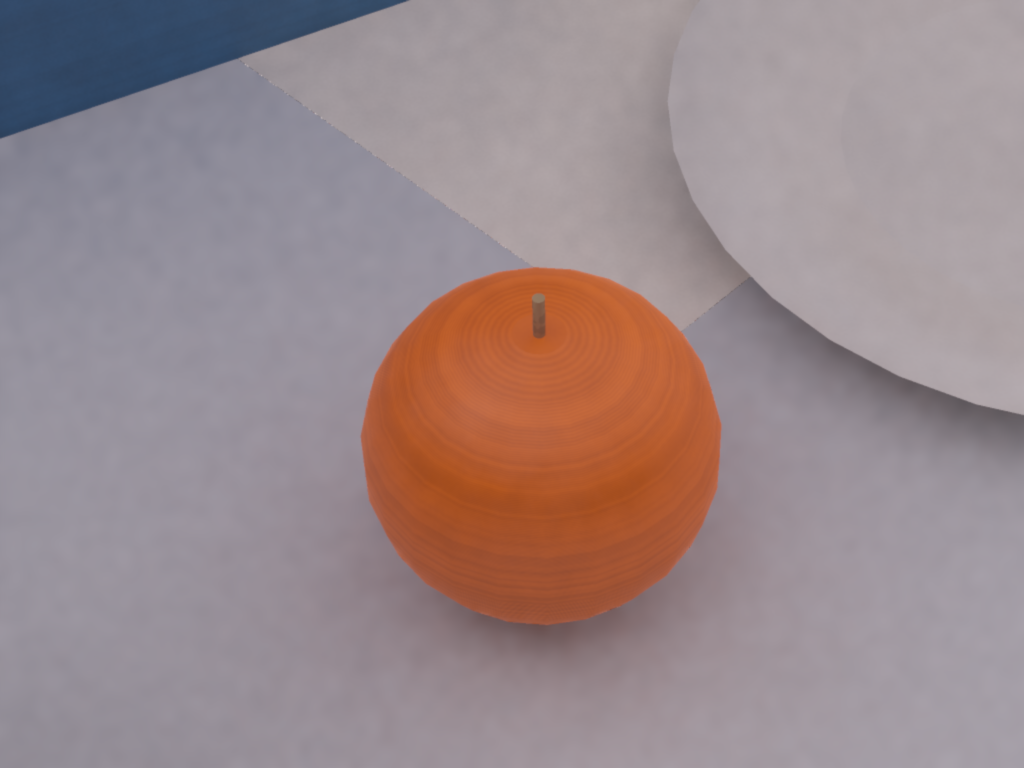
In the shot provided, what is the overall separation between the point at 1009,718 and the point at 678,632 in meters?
0.070

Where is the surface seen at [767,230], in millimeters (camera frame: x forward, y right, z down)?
(502, 61, -37)

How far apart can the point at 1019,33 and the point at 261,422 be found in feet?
0.762

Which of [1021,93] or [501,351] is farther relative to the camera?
[1021,93]

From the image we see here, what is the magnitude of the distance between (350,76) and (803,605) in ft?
0.664

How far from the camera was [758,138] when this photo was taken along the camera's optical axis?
1.728 ft

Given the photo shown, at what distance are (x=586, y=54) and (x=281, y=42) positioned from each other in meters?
0.083

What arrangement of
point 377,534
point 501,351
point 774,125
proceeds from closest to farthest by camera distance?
1. point 501,351
2. point 377,534
3. point 774,125

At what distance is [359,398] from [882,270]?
0.128 m

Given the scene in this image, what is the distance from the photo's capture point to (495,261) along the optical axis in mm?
517

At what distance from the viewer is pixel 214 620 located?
17.71 inches

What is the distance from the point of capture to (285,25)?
0.569m

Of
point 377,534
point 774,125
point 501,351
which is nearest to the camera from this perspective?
point 501,351

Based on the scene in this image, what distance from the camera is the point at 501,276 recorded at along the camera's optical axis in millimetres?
427

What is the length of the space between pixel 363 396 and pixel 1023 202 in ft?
0.561

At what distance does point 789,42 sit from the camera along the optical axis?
21.72 inches

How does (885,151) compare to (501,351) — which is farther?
(885,151)

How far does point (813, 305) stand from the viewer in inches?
19.04

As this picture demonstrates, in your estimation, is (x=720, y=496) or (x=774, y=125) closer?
(x=720, y=496)

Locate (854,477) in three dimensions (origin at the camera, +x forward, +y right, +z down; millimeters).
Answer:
(471, 77, 21)

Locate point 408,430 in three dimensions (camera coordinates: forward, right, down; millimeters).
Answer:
(410, -20, 9)

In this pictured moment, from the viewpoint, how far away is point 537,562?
0.406 m

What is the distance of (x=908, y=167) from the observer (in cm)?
53.0
